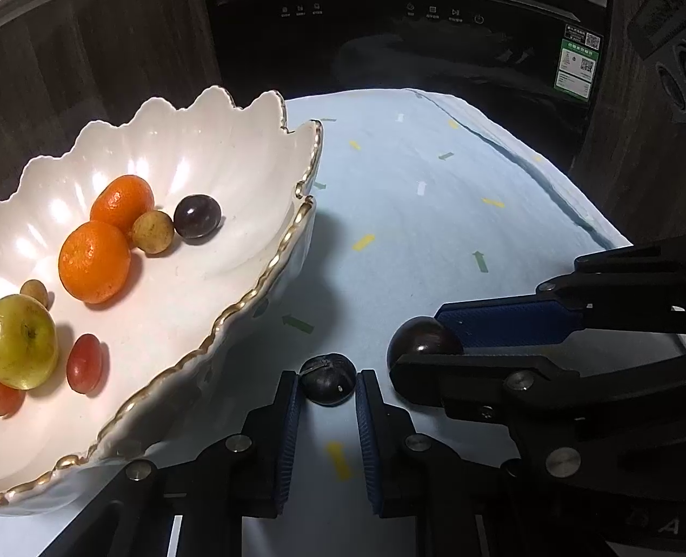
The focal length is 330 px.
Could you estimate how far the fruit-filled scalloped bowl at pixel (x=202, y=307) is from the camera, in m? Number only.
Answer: 0.144
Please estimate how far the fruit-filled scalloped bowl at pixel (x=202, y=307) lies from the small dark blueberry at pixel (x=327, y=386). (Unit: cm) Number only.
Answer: 7.1
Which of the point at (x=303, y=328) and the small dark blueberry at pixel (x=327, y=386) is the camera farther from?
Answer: point at (x=303, y=328)
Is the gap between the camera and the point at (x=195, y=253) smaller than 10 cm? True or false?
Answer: false
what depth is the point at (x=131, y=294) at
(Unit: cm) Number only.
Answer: 15.4
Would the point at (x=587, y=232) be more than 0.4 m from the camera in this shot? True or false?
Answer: false
